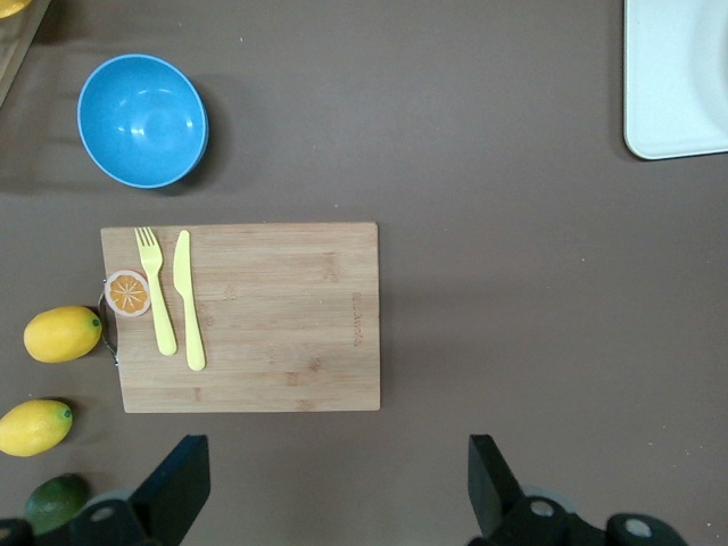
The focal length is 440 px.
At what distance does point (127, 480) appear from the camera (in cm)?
59.3

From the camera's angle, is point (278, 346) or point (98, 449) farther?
point (98, 449)

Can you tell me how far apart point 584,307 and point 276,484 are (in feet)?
1.52

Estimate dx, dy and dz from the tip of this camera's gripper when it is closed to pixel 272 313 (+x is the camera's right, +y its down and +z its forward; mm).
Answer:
(-105, -19, 372)

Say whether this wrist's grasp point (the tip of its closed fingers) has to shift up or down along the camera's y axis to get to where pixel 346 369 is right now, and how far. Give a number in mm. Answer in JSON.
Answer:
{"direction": "down", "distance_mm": 51}

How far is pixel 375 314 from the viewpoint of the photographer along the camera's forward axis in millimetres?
537

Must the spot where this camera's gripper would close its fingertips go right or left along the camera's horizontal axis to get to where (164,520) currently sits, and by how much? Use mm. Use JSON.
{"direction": "left", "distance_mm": 44}

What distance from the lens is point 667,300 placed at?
0.55 m

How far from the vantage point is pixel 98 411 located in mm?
574

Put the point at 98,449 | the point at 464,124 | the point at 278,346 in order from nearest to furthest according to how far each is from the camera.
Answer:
the point at 464,124
the point at 278,346
the point at 98,449

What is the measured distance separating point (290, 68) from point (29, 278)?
0.41 meters

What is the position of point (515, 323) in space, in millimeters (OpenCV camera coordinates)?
(185, 57, 551)

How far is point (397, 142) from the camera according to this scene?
0.51 m

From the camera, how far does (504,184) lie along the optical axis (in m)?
0.52

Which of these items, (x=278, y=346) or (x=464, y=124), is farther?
(x=278, y=346)

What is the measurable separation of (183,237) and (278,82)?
0.689ft

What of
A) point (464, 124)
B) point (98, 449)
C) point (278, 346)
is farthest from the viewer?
point (98, 449)

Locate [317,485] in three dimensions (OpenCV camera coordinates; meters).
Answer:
(-0.067, 0.280, 0.593)

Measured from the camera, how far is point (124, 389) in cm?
55.6

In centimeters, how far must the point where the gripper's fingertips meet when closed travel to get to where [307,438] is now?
44.7

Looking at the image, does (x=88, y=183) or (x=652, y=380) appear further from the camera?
(x=652, y=380)

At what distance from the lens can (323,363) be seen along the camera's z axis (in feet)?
1.80

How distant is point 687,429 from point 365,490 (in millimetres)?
434

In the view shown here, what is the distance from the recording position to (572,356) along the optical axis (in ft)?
1.83

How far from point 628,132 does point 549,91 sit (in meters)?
0.10

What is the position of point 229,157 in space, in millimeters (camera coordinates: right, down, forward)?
(-162, -141, 516)

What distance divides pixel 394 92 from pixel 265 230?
217 millimetres
